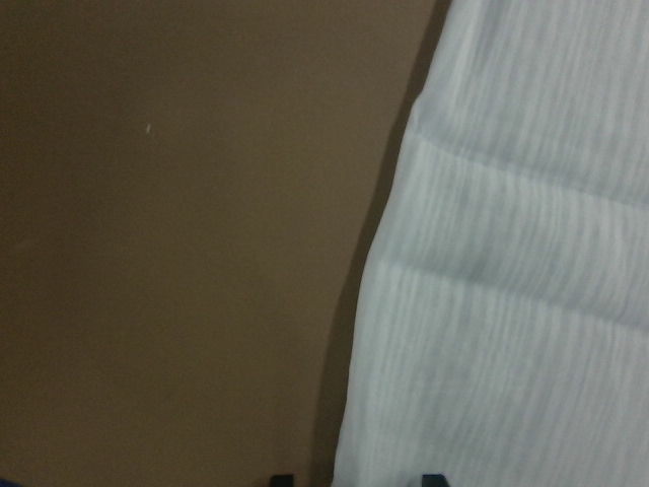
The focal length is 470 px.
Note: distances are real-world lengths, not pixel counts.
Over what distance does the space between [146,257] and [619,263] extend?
0.517 feet

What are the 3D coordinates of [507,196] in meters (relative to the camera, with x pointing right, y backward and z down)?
(0.061, -0.159, -0.017)

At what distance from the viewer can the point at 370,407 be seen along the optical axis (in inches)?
6.01

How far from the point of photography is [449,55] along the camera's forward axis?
6.40 inches

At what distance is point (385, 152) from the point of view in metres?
0.162

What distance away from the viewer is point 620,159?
0.162 metres

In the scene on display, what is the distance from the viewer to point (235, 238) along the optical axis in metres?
0.157

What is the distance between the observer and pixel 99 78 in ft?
0.528

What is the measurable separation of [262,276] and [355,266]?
0.103ft

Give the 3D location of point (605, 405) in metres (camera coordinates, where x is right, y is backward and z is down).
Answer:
(0.093, -0.155, 0.053)

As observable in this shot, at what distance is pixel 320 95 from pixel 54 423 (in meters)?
0.139

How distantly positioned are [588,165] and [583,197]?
1.1 centimetres

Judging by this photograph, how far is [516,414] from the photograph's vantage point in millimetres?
155

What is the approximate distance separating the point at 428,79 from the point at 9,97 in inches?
5.63

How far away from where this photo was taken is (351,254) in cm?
15.9

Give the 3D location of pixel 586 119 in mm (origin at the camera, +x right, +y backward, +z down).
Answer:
(91, -163, -44)

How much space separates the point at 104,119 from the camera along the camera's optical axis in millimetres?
160

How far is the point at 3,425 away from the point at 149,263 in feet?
0.227
